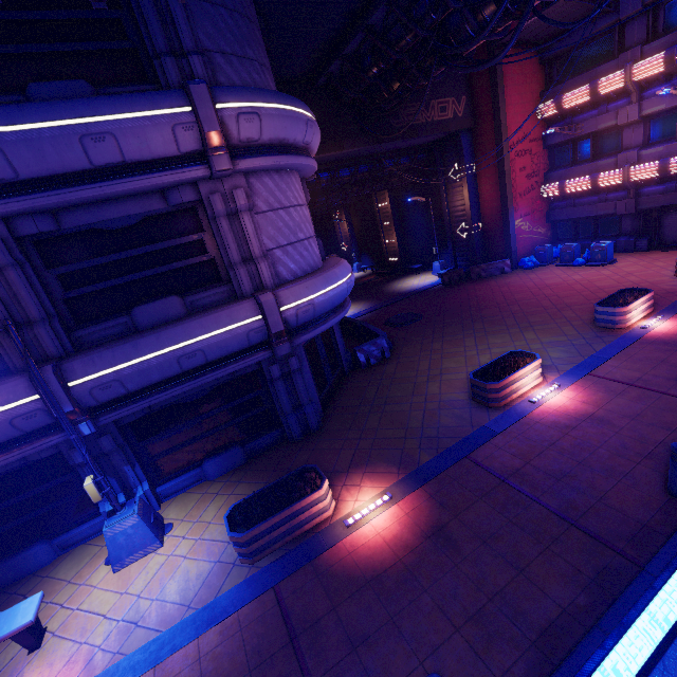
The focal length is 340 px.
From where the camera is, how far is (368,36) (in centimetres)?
1276

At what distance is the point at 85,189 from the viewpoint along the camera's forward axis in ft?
22.5

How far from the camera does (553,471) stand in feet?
23.6

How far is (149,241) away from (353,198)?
91.6 feet

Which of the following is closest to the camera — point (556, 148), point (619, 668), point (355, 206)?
point (619, 668)

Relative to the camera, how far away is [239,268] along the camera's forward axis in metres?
8.87

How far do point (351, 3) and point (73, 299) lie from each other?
42.9ft

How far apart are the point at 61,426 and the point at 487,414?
33.9ft

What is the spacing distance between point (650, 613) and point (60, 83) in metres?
13.5

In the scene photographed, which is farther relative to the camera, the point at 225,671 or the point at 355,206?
the point at 355,206

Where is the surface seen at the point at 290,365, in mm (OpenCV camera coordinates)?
(-1422, 797, 10000)

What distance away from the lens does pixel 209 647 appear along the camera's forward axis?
5.65 meters

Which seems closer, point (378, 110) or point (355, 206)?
point (378, 110)

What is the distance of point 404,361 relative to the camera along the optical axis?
13.9 m

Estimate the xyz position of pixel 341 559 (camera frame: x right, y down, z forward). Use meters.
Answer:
(0.05, 4.26, 6.54)

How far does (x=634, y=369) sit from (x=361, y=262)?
3054 cm

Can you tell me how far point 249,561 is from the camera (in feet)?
22.3

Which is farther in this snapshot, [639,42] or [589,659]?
[639,42]

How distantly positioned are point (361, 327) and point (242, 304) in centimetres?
949

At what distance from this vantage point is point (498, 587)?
541 cm

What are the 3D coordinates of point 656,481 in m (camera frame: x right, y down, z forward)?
(6.00, 2.71, 6.39)

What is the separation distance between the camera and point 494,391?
9391 mm

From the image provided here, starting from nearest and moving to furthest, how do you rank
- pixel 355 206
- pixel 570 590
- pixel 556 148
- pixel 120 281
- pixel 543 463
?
1. pixel 570 590
2. pixel 543 463
3. pixel 120 281
4. pixel 556 148
5. pixel 355 206
